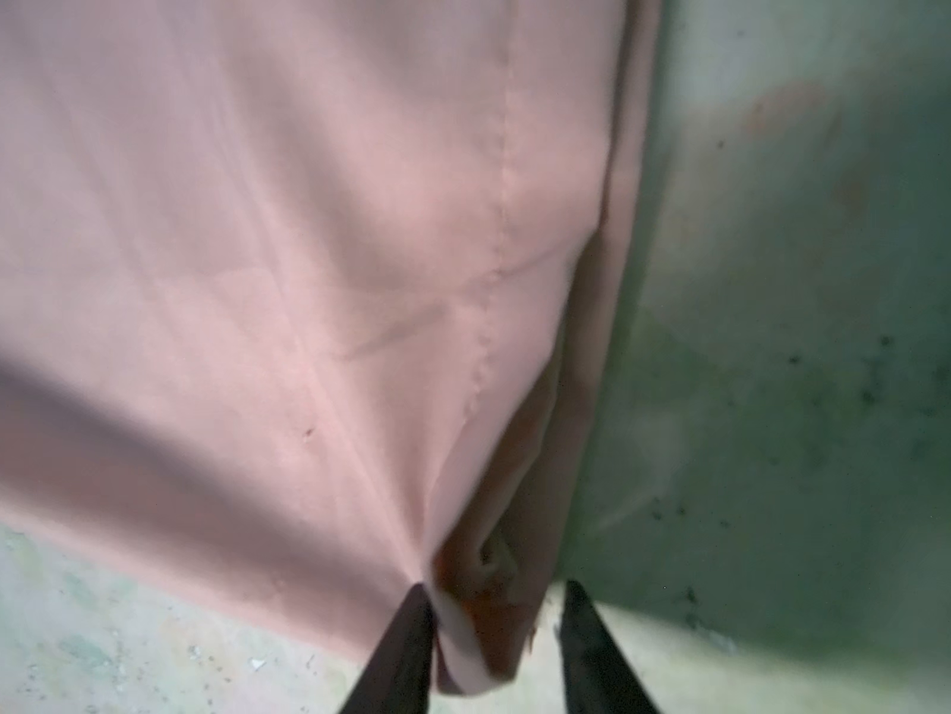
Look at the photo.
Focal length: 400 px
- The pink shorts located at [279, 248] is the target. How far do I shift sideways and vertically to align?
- Left: 4.7 cm and up: 6.9 cm.
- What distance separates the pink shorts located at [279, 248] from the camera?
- 9.2 cm.
